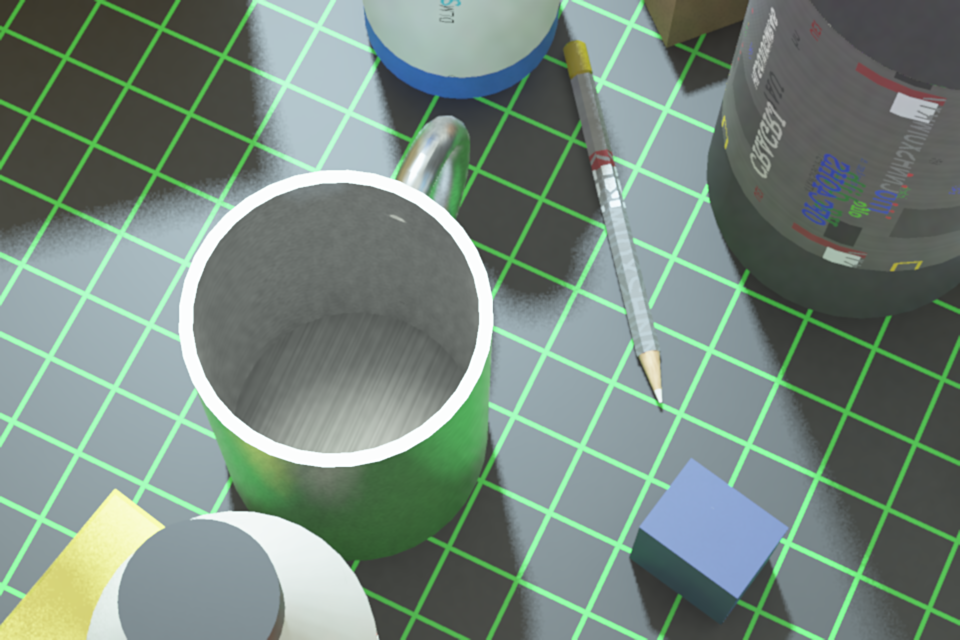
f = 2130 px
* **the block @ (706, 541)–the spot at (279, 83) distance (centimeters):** 19.5
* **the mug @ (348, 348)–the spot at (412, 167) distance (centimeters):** 9.0
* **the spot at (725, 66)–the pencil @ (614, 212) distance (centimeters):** 6.2
